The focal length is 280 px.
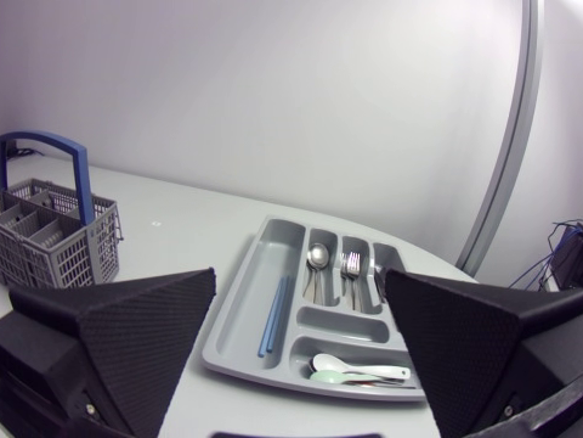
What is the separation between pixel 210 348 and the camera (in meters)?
0.262

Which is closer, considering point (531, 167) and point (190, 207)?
point (190, 207)

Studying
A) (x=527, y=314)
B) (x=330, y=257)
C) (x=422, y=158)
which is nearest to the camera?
(x=527, y=314)

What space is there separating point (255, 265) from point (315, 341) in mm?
199

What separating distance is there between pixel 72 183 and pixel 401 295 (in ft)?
2.777

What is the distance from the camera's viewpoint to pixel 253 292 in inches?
16.46

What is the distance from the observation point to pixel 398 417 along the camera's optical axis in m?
0.241

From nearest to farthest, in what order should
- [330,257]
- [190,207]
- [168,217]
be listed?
1. [330,257]
2. [168,217]
3. [190,207]

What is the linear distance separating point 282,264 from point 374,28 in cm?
67.1

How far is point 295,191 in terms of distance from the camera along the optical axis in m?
0.807

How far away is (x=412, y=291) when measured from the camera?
8.6cm

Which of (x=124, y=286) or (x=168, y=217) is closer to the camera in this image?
(x=124, y=286)

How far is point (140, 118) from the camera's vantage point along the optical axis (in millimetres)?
714

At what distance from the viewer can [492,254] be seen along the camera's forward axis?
87.8 cm

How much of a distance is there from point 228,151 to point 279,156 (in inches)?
5.81

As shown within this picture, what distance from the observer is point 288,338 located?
0.295 metres

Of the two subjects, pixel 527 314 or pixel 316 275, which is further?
pixel 316 275

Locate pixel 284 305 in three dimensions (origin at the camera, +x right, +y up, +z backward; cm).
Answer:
(-1.1, -12.9, -39.7)

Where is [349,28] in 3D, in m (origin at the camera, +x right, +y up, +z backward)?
(0.154, 0.522, -0.618)

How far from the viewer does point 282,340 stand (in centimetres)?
30.8

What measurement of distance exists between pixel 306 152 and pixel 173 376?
733 millimetres

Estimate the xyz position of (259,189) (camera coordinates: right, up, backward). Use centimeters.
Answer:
(-9.5, 8.7, -80.4)

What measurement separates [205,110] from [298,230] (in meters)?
0.445
